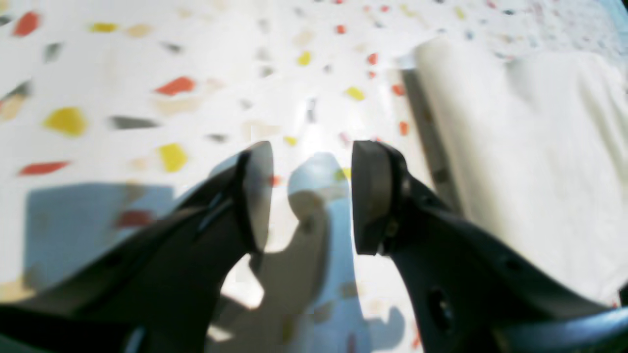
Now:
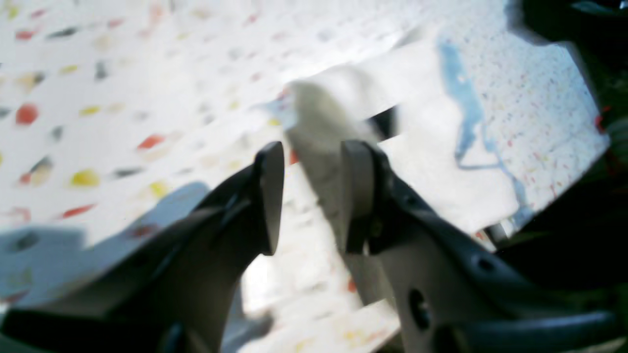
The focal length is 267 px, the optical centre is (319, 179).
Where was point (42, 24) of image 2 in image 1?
out of view
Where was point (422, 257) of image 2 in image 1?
on the gripper
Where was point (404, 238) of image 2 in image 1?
on the gripper
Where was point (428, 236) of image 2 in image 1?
on the gripper
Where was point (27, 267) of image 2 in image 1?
out of view
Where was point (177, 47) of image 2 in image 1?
out of view
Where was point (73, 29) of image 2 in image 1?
out of view
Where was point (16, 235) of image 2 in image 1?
out of view
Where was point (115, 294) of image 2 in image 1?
on the gripper
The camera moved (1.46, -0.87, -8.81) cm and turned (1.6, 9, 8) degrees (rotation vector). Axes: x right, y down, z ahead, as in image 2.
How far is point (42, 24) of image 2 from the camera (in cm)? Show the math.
Match in image 1: out of view, so can't triangulate
Depth ≈ 15.7 cm
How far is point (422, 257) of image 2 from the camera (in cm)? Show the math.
Match in image 1: it moves with the camera, so can't triangulate
Depth ≈ 7.2 cm
